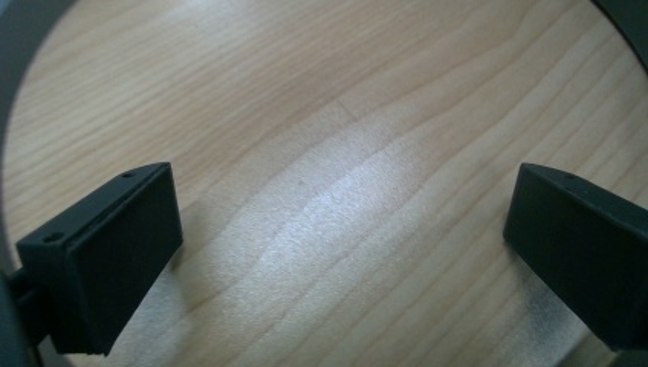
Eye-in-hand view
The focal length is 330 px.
the point at x=430, y=317 depth (from camera) (cm) ... 8.9
closer one (the point at x=534, y=282, the point at x=619, y=100) ... point at x=534, y=282
the point at x=35, y=187 range from camera (cm) ... 10.4
real distance the point at x=430, y=317 to the point at x=355, y=78 (cm) ... 8.2
